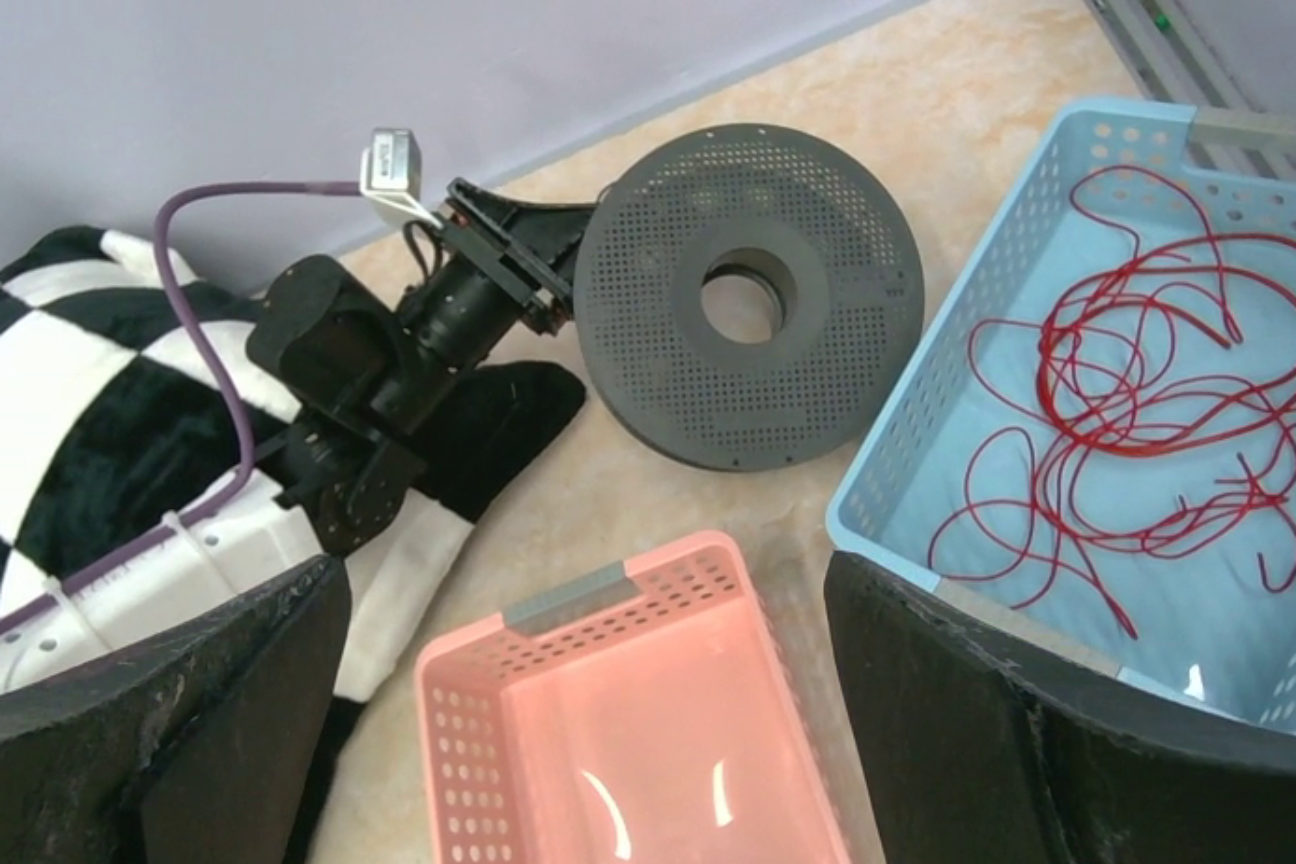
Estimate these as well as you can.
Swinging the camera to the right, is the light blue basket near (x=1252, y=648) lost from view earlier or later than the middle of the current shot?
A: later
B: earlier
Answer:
A
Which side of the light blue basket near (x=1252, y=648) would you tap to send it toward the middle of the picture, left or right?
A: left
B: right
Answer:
B
